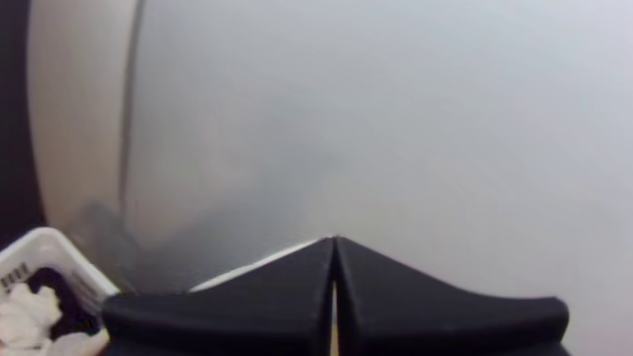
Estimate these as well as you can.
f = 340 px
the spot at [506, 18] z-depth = 343 mm.
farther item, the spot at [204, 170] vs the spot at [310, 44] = The spot at [204, 170].
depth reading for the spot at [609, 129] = 348 mm.
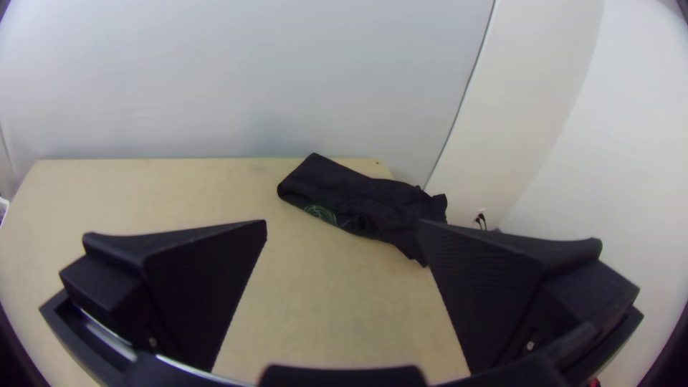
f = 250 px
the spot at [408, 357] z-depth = 261 mm.
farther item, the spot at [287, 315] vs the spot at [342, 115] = The spot at [342, 115].
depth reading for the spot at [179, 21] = 361 mm.
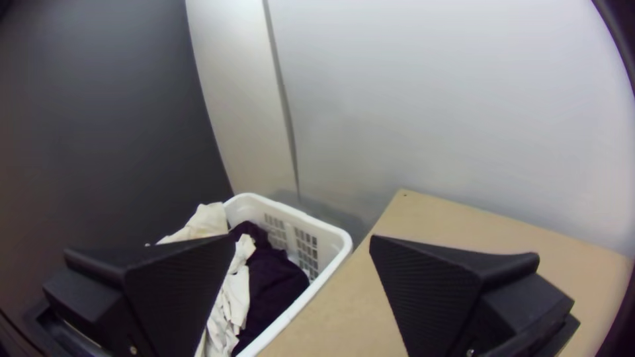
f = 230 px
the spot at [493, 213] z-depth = 406 mm.
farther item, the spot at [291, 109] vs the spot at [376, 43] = The spot at [291, 109].
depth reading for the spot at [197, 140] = 983 mm.
